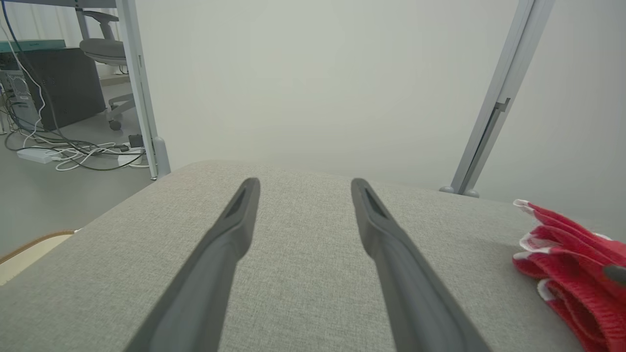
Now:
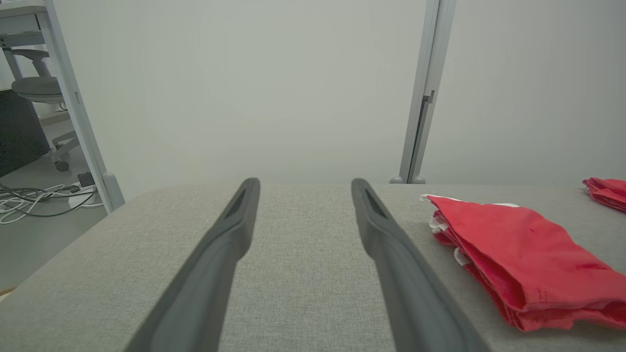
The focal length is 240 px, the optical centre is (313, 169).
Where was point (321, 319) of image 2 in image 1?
[387, 334]
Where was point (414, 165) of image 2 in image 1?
[471, 176]
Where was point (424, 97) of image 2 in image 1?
[497, 103]
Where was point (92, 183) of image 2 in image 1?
[141, 145]
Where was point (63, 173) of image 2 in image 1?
[115, 132]
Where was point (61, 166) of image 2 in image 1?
[114, 126]
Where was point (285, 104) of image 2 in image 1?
[342, 92]
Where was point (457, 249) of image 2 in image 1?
[542, 281]
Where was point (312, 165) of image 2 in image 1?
[358, 159]
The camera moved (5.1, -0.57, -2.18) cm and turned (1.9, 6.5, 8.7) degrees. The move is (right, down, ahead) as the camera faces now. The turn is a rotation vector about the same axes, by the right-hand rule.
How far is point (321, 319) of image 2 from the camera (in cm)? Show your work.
Same point in image 1: (387, 334)
Lens distortion: small
Corrected for the turn = (387, 334) rotated by (-1.9, -6.5, -8.7) degrees = (384, 329)
Parallax in x = 384 - 321 = 63 px
Pixels from centre = 384 - 313 = 71 px
Depth = (focal length * move right - pixels from centre * move ahead) / parallax = (240 * 5.1 - 71 * (-2.18)) / 63 = (1224 - (-154.78)) / 63 = 1378.78 / 63 = 21.9 cm
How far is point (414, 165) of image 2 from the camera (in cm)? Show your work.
Same point in image 1: (471, 176)
Lens distortion: small
Corrected for the turn = (471, 176) rotated by (-1.9, -6.5, -8.7) degrees = (434, 163)
Parallax in x = 434 - 414 = 20 px
Pixels from centre = 434 - 313 = 121 px
Depth = (focal length * move right - pixels from centre * move ahead) / parallax = (240 * 5.1 - 121 * (-2.18)) / 20 = (1224 - (-263.78)) / 20 = 1487.78 / 20 = 74.4 cm
